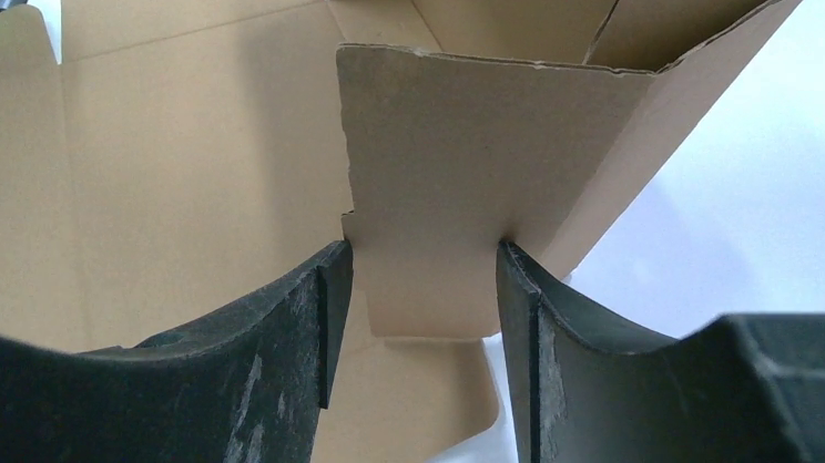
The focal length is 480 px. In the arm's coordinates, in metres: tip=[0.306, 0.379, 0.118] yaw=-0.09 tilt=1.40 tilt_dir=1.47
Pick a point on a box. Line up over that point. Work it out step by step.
Box: pixel (172, 155)
Where the gripper would land: (422, 255)
Error right in the picture ≈ -0.145 m
Error up in the picture ≈ 0.102 m
Picture right, in the arm's axes = (cos(yaw), sin(yaw)) = (cos(-0.09), sin(-0.09)) = (0.996, -0.090)
Picture up, in the arm's axes = (-sin(yaw), cos(yaw)) = (0.090, 0.996)
Move = error right * picture right + error up * picture up = -0.145 * (0.996, -0.090) + 0.102 * (0.090, 0.996) = (-0.135, 0.115) m
New position = tip + move = (0.306, 0.379) + (-0.135, 0.115) = (0.171, 0.494) m
Distance to move = sqrt((-0.135)^2 + 0.115^2) = 0.177 m
Lined up to begin with (within 0.02 m)? 0.177 >= 0.02, so no
